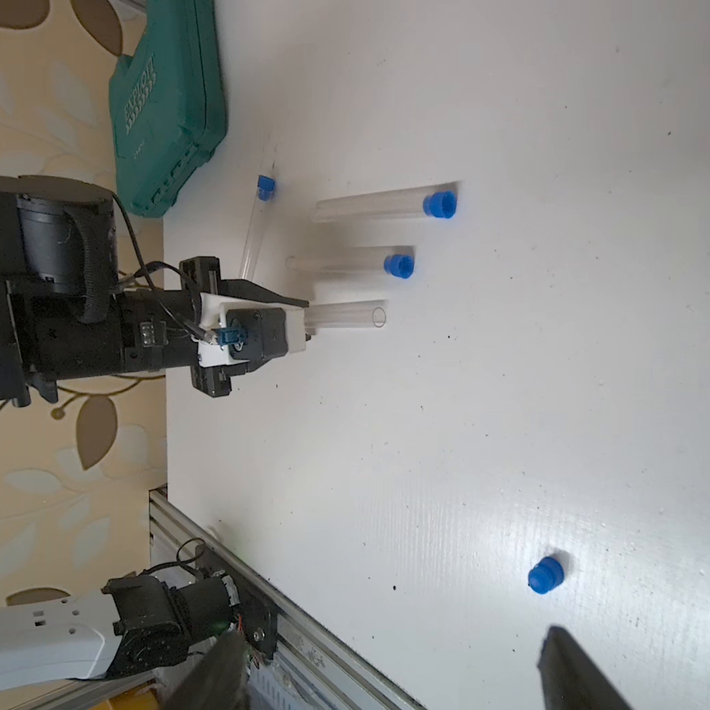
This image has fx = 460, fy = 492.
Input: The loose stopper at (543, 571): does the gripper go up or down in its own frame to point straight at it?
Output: down
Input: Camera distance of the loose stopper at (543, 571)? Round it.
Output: about 27 centimeters
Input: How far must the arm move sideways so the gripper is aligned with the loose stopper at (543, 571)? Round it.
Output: right 9 centimeters
